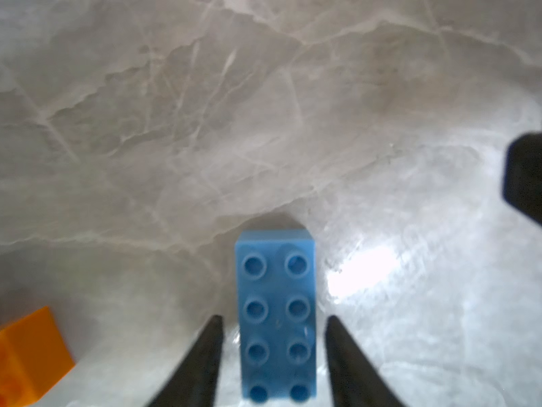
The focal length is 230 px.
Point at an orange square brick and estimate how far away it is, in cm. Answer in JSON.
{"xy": [7, 366], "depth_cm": 9.5}
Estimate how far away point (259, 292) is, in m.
0.091
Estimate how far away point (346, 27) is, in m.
0.100
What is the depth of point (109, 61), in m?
0.101
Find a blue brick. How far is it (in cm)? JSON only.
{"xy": [273, 255], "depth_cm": 9.0}
